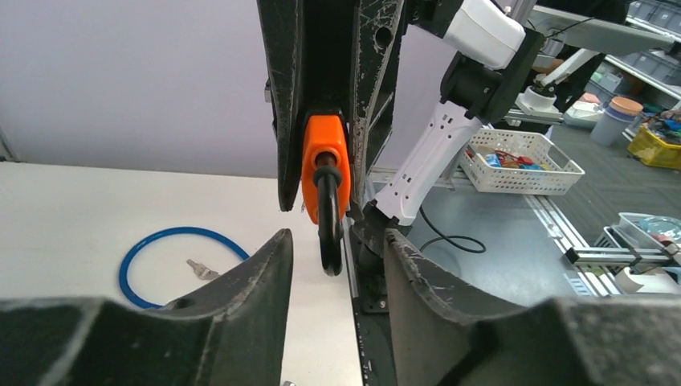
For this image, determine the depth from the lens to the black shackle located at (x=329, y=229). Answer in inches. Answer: 4.5 inches
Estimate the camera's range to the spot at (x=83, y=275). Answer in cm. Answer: 55.3 centimeters
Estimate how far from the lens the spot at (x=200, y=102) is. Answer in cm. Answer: 73.2 centimeters
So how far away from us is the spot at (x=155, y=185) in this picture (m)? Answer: 0.731 meters
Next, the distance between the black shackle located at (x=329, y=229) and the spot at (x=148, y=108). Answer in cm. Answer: 76.0 centimeters
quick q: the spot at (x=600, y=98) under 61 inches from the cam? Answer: no
